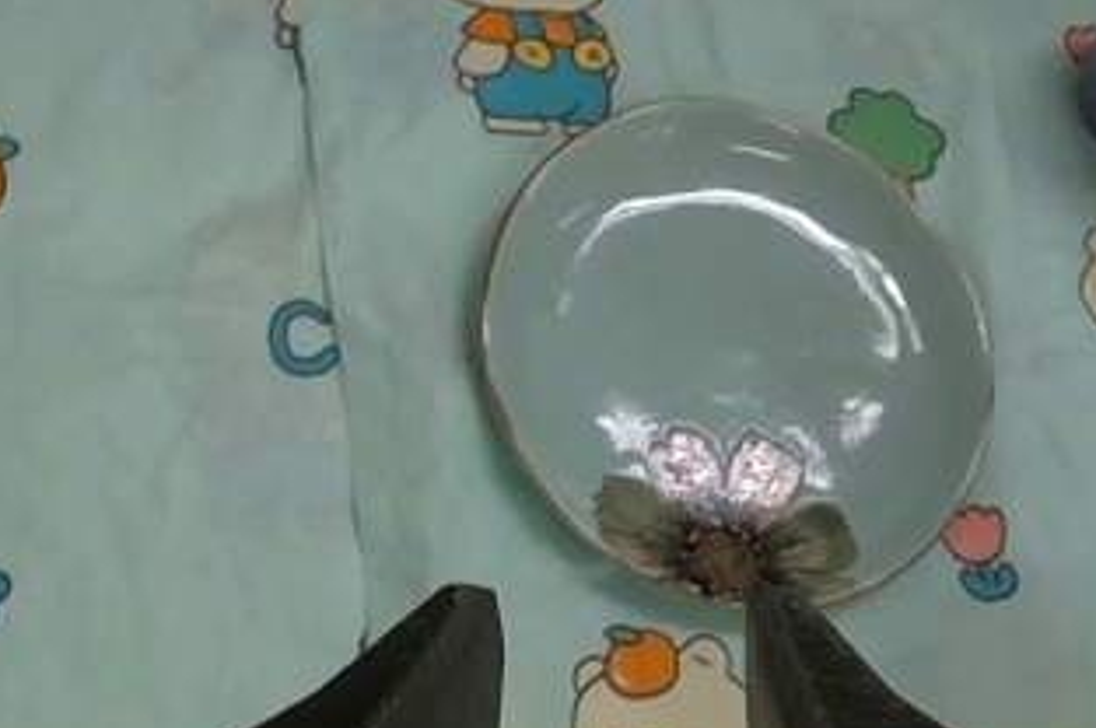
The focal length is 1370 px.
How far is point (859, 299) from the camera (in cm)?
53.8
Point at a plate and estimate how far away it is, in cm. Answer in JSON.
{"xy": [733, 334], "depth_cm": 51.6}
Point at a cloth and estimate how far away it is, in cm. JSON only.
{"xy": [141, 572], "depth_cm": 42.5}
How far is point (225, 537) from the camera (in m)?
0.436
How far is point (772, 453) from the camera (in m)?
0.507
